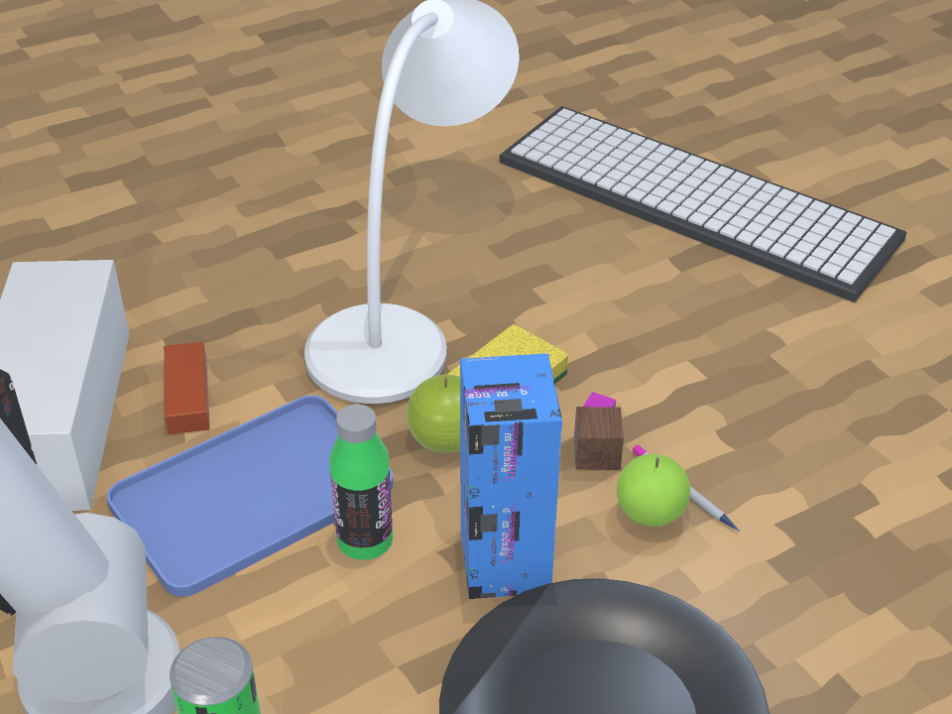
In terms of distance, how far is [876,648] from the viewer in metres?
1.066

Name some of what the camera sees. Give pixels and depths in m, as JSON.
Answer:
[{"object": "box", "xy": [64, 364], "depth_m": 1.170}, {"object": "block", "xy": [185, 388], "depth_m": 1.250}]

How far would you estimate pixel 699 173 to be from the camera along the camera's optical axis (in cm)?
152.8

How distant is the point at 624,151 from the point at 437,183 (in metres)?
0.217

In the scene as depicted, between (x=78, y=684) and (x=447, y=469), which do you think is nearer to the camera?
(x=78, y=684)

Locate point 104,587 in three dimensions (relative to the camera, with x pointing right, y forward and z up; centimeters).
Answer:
(-25.2, 93.3, -15.6)

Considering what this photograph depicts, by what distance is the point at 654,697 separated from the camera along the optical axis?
3.368ft

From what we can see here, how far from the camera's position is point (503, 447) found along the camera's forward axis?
989mm

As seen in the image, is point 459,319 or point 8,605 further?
point 459,319

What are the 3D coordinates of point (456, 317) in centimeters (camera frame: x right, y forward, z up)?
(-1.9, 136.4, 3.9)

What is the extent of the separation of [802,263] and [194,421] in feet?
2.074

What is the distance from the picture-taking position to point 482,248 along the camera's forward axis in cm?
145.0

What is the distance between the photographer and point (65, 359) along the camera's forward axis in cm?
117.5

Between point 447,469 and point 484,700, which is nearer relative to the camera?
point 484,700

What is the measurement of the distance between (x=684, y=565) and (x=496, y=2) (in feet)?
3.267

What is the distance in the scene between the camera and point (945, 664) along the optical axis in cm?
105.5

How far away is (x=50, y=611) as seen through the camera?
91.2 cm

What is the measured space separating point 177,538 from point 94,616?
0.233 m
